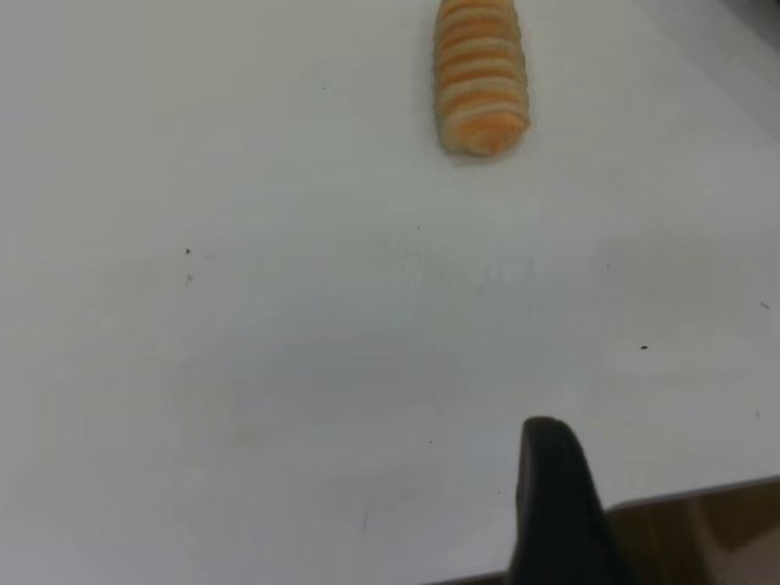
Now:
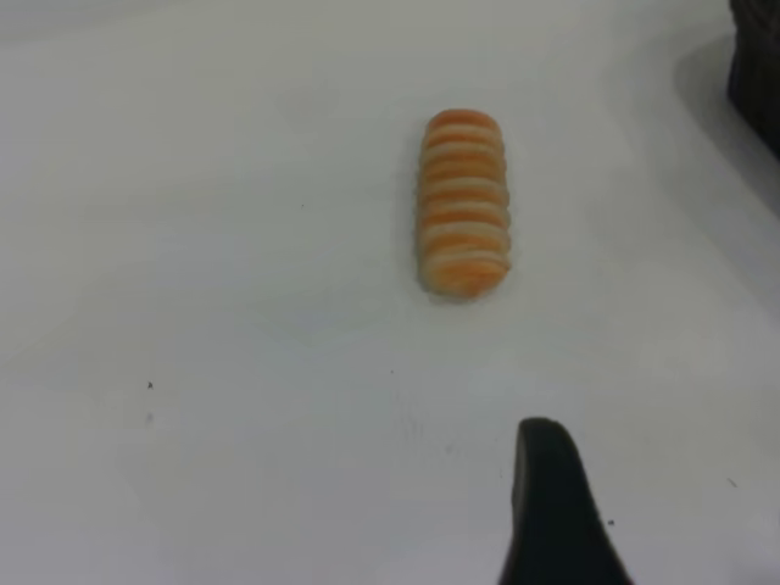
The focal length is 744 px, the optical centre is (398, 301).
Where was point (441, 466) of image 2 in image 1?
[470, 308]
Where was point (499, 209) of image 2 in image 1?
[515, 67]
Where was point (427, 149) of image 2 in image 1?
[441, 20]
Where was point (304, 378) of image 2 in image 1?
[332, 237]
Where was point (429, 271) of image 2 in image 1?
[449, 128]
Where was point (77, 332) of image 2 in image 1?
[115, 205]
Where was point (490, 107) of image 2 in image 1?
out of view
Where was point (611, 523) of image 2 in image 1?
[641, 352]
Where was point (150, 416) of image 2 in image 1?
[188, 275]
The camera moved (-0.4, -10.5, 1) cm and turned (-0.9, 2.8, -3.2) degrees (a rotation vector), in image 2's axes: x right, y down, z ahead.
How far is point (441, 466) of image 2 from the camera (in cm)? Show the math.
Match in image 1: (470, 308)
Lens distortion: small
Corrected for the turn = (470, 308) rotated by (0.9, -2.8, 3.2) degrees = (433, 299)
Shift in y = 299 - 466 = -167 px
Pixels from centre = 299 - 301 = -2 px
Depth = (focal length * move down - pixels from centre * move ahead) / shift = (744 * (-10.5) - (-2) * 1) / (-167) = (-7812 - (-2)) / (-167) = -7810 / (-167) = 46.8 cm
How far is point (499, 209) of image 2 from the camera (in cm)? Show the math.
Match in image 1: (515, 67)
Lens distortion: small
Corrected for the turn = (515, 67) rotated by (0.9, -2.8, 3.2) degrees = (492, 62)
Shift in y = 62 - 209 = -147 px
Pixels from centre = 62 - 301 = -239 px
Depth = (focal length * move down - pixels from centre * move ahead) / shift = (744 * (-10.5) - (-239) * 1) / (-147) = (-7812 - (-239)) / (-147) = -7573 / (-147) = 51.5 cm
